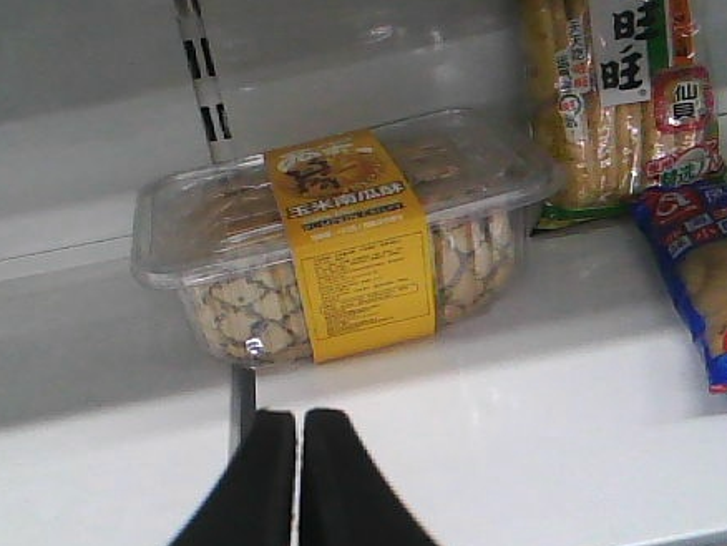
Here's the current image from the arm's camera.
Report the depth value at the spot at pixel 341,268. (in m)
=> ~0.428 metres
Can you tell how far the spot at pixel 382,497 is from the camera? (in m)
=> ~0.091 metres
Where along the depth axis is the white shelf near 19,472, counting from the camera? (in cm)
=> ~42.9 centimetres
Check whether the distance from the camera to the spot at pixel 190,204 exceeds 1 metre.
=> no
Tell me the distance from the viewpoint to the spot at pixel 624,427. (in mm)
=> ~394 millimetres
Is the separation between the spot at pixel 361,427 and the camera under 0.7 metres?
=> yes
